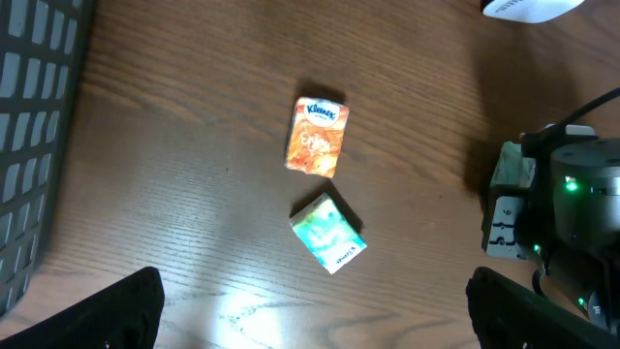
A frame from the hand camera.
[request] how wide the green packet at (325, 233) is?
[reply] 2.0 inches
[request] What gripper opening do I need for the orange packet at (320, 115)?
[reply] 2.1 inches
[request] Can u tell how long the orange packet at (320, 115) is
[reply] 3.0 inches
